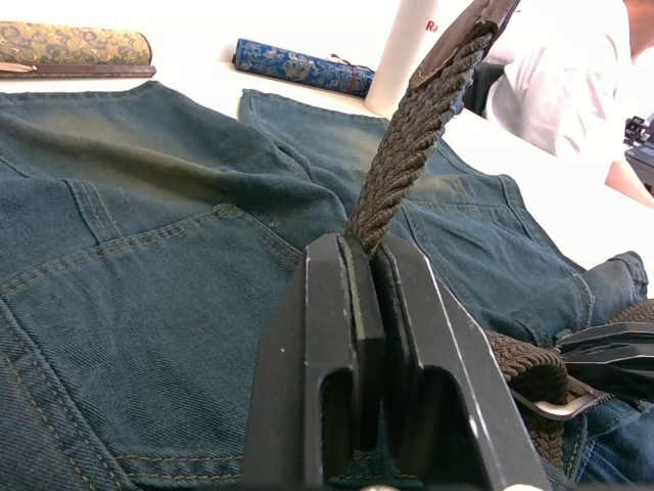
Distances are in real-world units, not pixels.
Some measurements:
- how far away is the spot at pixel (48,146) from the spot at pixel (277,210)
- 0.167 metres
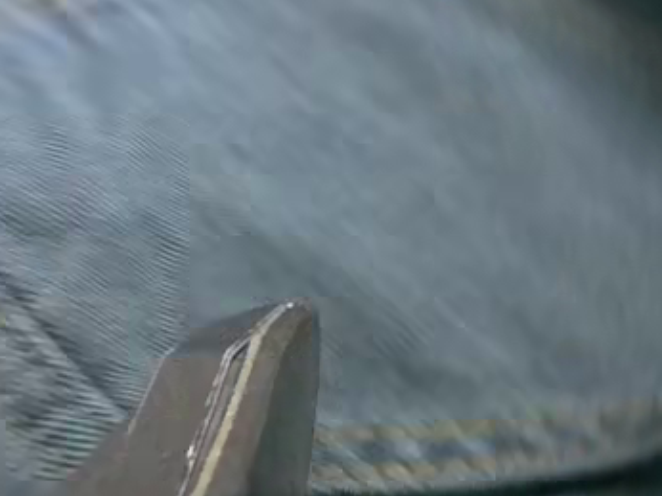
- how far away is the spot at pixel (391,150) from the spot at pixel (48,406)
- 0.080 metres
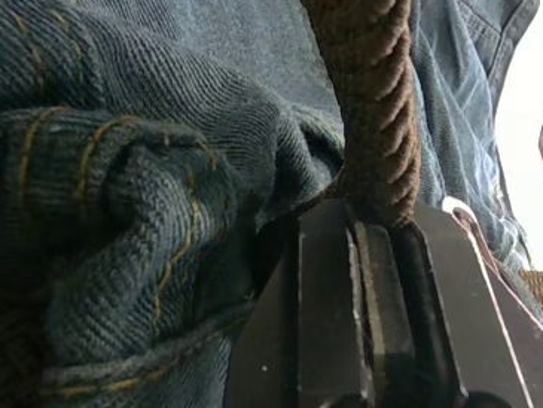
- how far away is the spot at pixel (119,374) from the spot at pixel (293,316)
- 0.021 metres
